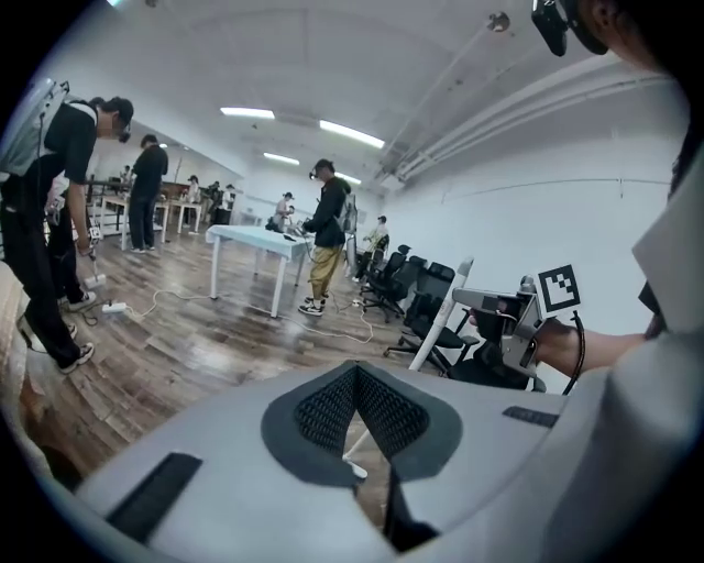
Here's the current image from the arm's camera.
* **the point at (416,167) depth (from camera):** 298 cm
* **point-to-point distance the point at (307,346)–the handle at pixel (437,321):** 134 cm
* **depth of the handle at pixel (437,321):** 26 cm
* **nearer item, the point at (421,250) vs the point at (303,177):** The point at (421,250)
